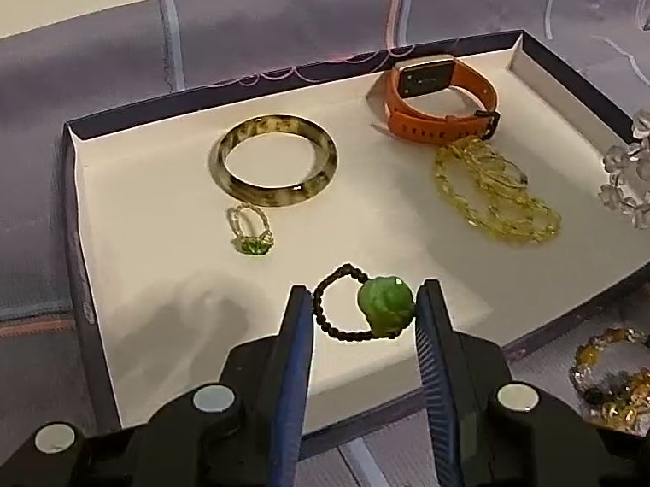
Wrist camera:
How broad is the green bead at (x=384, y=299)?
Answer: Around 1.3 centimeters, I'd say.
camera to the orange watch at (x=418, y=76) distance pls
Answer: Around 31.6 centimeters.
